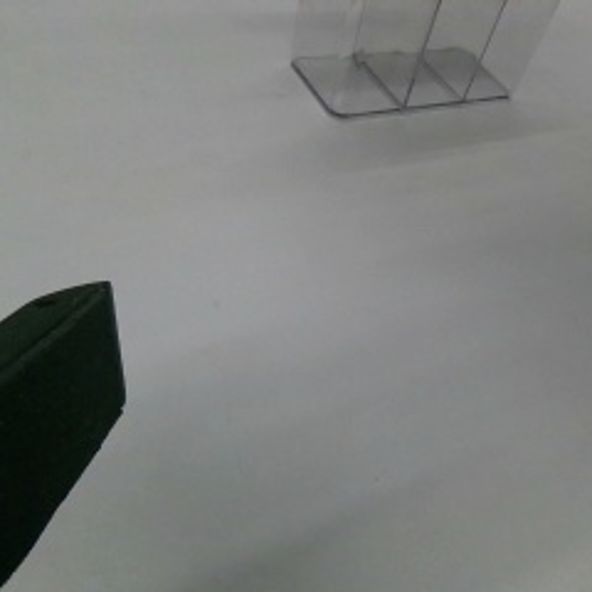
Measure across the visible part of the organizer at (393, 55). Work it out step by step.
True span ≈ 13.4 cm
Opposite edges: (294, 59), (529, 59)
Apparent span = 529 - 294 = 235 px
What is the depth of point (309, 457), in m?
0.16
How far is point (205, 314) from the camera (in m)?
0.18
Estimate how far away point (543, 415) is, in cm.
18.8
